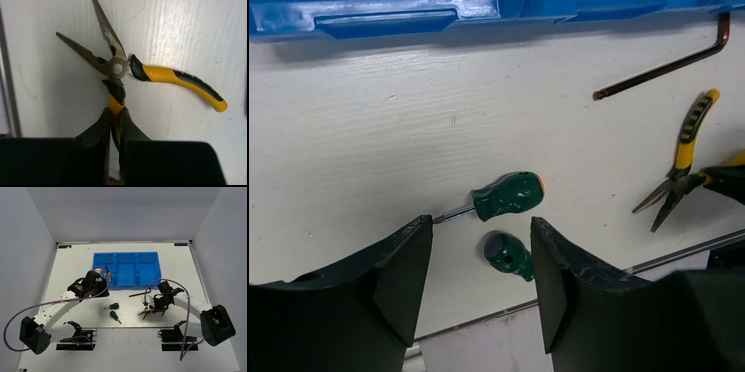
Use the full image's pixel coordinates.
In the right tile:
- Quick one: is the hex key at pixel (x=667, y=66) leftward of the tool tip? (Y/N)
= N.
- Determine if the end effector, advanced 0.14m along its pointing direction, would still be short of the hex key at pixel (x=667, y=66). (Y/N)
= Y.
